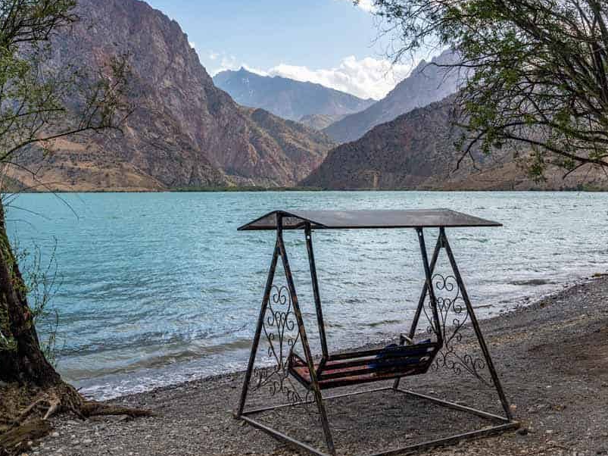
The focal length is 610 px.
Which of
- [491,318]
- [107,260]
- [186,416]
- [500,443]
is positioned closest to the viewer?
[500,443]

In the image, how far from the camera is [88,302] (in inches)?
919

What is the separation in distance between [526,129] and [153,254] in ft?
114

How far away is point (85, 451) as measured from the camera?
6.83m

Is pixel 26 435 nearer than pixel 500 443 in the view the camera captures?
No

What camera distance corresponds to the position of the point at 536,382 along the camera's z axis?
8.28 metres

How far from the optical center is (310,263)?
612 centimetres

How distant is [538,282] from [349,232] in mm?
39057

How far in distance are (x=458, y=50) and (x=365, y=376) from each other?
20.9ft

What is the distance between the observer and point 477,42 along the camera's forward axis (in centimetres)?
986

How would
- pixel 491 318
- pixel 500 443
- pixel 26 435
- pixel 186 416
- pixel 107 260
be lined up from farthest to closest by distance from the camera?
pixel 107 260, pixel 491 318, pixel 186 416, pixel 26 435, pixel 500 443

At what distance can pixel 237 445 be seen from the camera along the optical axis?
6.73m

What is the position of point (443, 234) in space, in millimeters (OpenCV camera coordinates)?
(1551, 72, 6763)

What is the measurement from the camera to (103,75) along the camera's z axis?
31.8 feet

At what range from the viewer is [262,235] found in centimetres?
6145

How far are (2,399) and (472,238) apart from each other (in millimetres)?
48457

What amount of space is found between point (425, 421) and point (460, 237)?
164ft

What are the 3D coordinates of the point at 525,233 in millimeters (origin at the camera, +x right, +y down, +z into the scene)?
(20048, 516, 54845)

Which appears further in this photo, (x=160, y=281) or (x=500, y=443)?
(x=160, y=281)

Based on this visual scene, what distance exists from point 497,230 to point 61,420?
57.7 meters

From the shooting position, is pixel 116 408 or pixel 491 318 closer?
pixel 116 408

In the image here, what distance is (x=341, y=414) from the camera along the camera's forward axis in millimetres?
7626

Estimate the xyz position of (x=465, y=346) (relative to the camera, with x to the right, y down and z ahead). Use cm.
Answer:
(337, 248, 1270)
